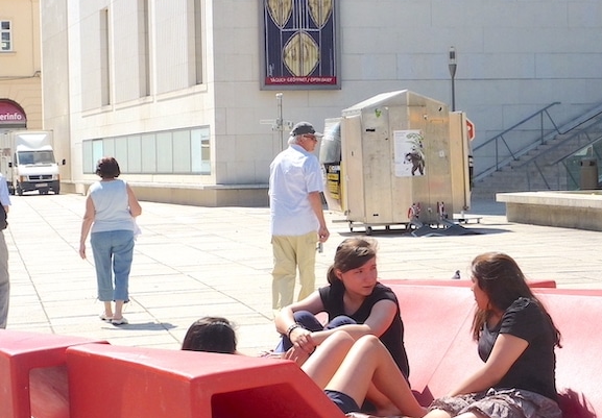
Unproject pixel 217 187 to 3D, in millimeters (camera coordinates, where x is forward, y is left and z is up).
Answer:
(35188, 2501, 657)

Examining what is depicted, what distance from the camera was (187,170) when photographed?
38139 mm

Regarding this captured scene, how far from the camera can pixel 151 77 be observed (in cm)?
4159

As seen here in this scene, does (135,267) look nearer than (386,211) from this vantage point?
Yes

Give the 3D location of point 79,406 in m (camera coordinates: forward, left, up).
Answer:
(4.39, 0.83, -0.74)

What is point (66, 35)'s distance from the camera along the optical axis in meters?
54.5

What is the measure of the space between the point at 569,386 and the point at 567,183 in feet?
88.7

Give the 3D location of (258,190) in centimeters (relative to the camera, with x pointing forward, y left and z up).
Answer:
(3508, 128, 56)

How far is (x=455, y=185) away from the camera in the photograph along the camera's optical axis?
73.3ft

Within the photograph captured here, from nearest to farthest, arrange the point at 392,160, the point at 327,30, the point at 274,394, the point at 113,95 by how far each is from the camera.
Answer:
the point at 274,394 → the point at 392,160 → the point at 327,30 → the point at 113,95

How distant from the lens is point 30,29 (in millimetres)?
64169

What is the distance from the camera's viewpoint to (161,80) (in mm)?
40430

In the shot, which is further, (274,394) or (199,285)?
(199,285)

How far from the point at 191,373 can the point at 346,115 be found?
18525 millimetres

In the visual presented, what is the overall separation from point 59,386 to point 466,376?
77.0 inches

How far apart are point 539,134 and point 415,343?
3085 cm

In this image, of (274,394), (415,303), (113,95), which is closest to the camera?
(274,394)

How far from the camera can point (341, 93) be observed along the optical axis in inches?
1388

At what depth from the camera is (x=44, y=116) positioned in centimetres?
6031

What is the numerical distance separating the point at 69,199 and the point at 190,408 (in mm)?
43691

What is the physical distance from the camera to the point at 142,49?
42.9 m

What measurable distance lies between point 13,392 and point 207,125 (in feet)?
104

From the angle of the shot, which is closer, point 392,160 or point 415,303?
point 415,303
